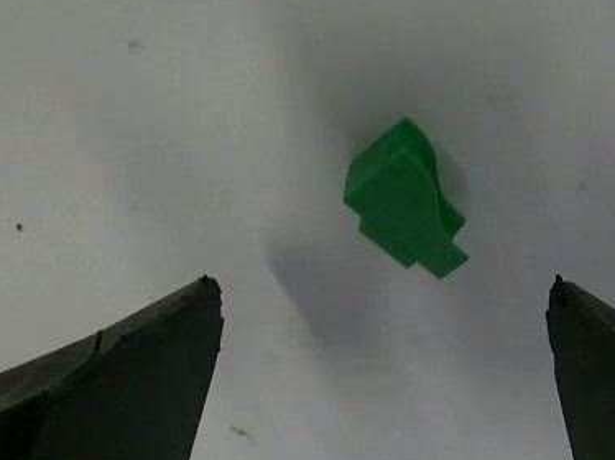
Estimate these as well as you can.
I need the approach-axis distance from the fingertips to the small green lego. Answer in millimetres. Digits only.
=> 12
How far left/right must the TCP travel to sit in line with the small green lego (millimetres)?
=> right 6
